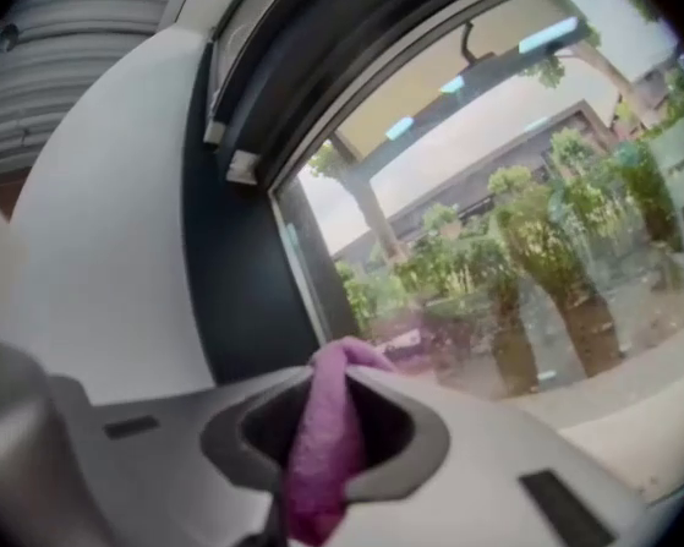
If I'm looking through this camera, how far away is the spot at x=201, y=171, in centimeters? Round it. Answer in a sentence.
The distance from the camera to the spot at x=201, y=171 is 17 cm.
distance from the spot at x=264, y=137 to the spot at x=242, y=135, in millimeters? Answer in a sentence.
As the crow flies, the spot at x=264, y=137 to the spot at x=242, y=135 is 51 mm.
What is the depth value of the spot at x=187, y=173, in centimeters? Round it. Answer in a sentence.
The camera sees the spot at x=187, y=173 at a depth of 16 cm.
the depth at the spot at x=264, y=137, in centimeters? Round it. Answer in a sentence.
The estimated depth of the spot at x=264, y=137 from the camera is 19 cm.
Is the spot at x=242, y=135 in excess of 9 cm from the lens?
Yes.
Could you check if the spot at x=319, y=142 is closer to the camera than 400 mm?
Yes.
